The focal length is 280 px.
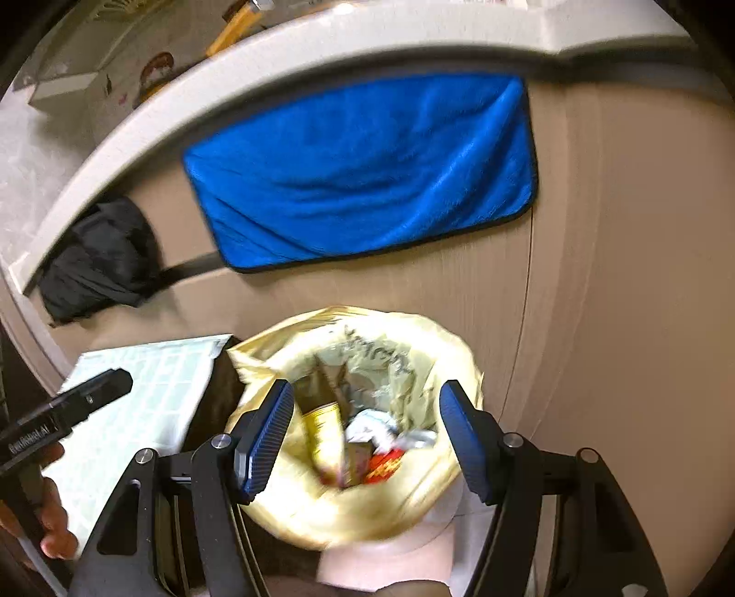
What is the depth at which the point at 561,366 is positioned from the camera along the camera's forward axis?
1.046ft

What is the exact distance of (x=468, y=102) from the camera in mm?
190

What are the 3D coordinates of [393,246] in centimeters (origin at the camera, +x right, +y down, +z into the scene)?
(2.7, -6.5, 28.1)

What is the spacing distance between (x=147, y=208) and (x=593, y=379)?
584 mm

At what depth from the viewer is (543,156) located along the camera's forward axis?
0.214 meters

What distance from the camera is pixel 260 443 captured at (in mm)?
76

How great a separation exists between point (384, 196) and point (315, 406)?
0.844 feet

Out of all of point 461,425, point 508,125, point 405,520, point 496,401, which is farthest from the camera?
point 496,401

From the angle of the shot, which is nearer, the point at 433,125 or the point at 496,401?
the point at 433,125

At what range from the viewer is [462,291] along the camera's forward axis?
31.8 centimetres

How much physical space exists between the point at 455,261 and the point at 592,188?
0.175 m

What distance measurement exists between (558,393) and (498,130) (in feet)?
1.145

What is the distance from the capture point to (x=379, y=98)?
19.7cm

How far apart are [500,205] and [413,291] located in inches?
5.43

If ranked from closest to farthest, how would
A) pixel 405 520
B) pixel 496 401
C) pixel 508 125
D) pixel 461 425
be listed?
pixel 461 425 < pixel 405 520 < pixel 508 125 < pixel 496 401

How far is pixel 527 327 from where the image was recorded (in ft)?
1.128

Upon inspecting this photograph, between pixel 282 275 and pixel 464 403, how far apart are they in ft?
0.893

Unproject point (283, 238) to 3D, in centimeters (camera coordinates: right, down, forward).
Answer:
(-8.7, -7.6, 28.2)

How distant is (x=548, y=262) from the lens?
28.5cm

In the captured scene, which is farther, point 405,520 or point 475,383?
point 475,383

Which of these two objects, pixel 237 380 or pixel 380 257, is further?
pixel 237 380

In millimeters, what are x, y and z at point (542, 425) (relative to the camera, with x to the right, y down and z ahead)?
(299, 193, 385)

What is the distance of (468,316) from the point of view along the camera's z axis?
0.338m
